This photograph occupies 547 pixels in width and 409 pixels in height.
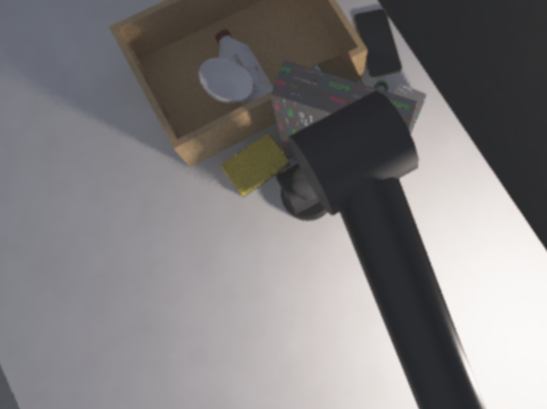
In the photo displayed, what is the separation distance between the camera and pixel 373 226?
438mm

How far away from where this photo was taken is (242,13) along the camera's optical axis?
112.5cm

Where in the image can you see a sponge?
(255, 164)

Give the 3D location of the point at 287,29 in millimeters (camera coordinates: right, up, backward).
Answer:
(30, 357, -1109)

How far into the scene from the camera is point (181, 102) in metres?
1.095

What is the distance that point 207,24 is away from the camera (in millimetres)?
1118

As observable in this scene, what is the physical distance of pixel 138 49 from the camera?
108.9cm

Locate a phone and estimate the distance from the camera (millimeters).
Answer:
(378, 42), 1082 millimeters

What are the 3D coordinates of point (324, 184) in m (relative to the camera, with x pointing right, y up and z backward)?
(0.040, 0.016, -0.420)

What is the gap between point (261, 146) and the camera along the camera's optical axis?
3.410 feet

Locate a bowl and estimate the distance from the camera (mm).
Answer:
[226, 80], 1023 mm

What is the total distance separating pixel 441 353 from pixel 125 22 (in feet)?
2.692

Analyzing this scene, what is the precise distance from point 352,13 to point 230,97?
32.8 centimetres

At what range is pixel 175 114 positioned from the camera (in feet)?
3.579

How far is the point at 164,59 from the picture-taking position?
1.117 m
